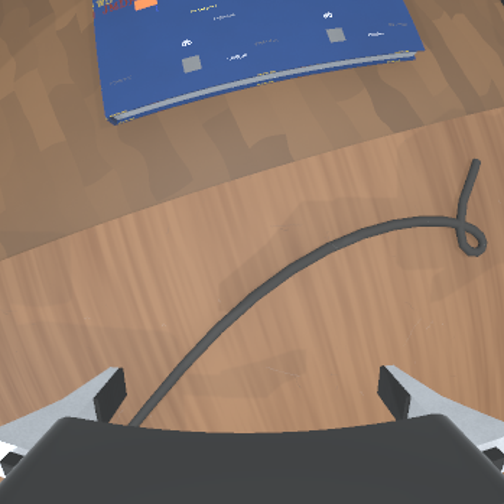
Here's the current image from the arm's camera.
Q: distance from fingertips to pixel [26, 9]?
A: 24.6 cm.
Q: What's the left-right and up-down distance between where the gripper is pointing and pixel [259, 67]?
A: 0.3 cm to the right, 13.0 cm up.
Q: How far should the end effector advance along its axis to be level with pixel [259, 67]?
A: 3.5 cm.
